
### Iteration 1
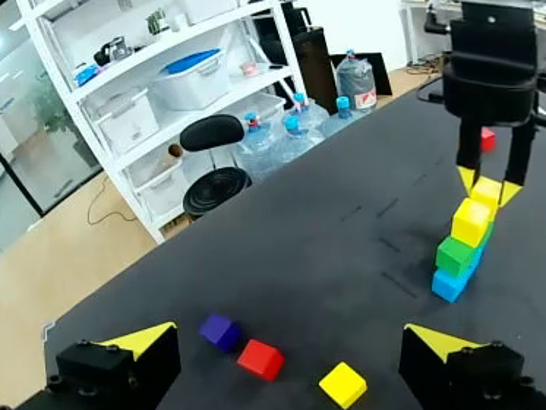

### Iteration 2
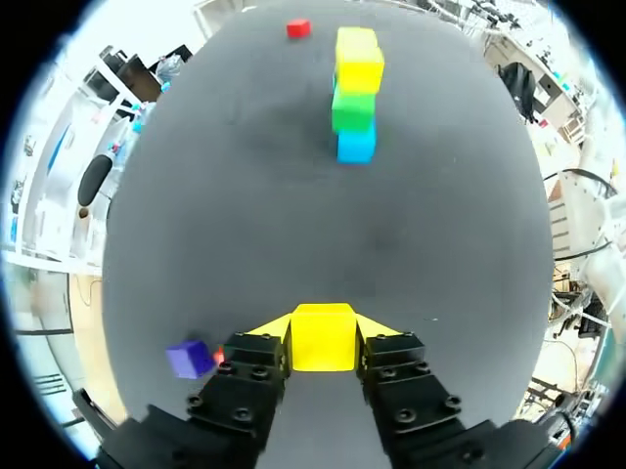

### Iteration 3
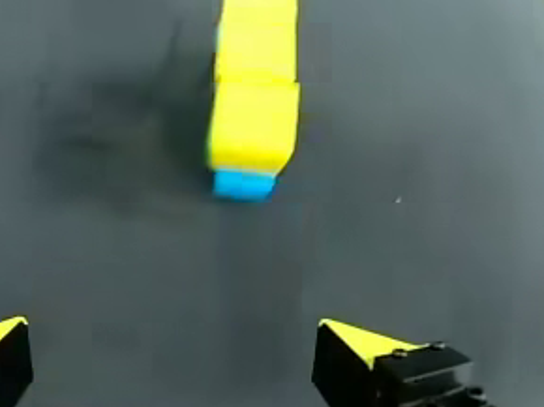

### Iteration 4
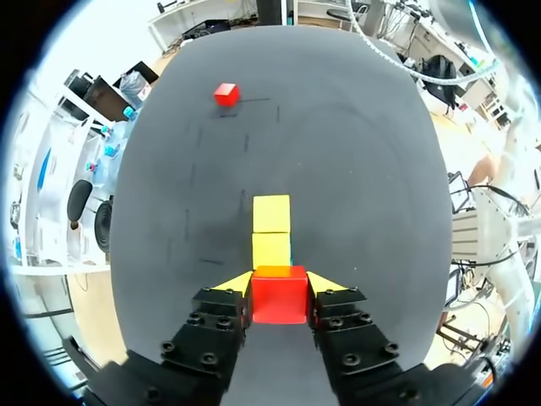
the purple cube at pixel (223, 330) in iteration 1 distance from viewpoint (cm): 31
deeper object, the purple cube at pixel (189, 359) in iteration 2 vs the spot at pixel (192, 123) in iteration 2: spot at pixel (192, 123) in iteration 2
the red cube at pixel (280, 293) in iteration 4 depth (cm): 10
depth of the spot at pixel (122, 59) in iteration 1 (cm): 121
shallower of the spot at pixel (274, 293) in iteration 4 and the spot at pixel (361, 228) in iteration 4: spot at pixel (274, 293) in iteration 4
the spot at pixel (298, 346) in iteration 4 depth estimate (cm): 20
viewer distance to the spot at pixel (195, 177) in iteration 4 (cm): 25
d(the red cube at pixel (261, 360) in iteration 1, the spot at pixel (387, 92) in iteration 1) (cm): 236
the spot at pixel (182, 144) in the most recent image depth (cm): 26
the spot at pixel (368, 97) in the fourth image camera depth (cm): 26
